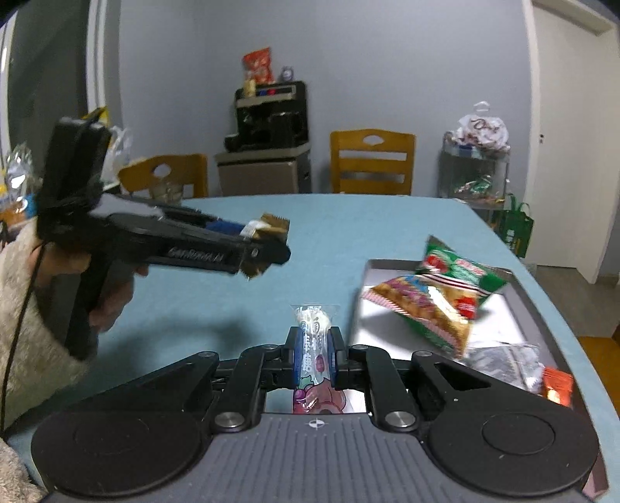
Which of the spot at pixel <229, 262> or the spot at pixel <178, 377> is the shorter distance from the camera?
The spot at pixel <178, 377> is closest.

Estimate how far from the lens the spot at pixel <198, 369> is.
Its depth is about 0.077 metres.

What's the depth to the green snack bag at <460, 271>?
Looks like 0.247 metres.

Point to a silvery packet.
<500, 364>

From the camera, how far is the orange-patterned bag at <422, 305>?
About 0.247 metres from the camera.

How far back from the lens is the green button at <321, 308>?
I don't see a green button.

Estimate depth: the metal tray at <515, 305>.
That's 0.279 metres.

